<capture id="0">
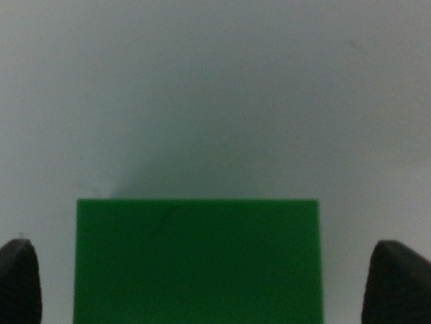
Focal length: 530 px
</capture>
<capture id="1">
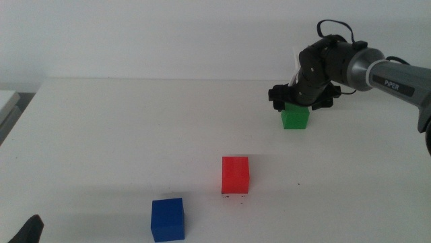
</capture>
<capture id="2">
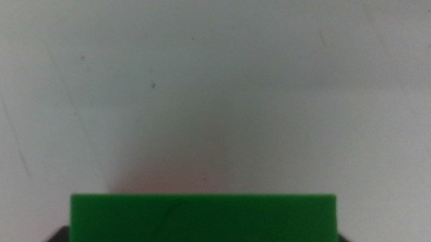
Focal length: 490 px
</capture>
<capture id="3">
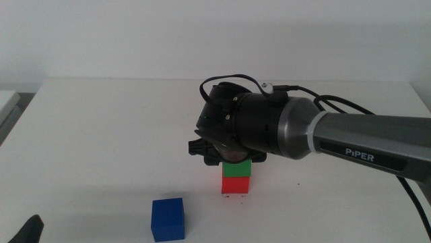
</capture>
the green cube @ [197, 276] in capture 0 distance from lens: 0.113 m
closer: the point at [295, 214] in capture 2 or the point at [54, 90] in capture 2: the point at [295, 214] in capture 2
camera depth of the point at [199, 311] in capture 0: 0.113 m
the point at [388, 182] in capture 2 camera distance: 0.204 m
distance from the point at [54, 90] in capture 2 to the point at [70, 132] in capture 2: 0.017 m
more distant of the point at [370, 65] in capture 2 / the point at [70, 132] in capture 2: the point at [370, 65] in capture 2
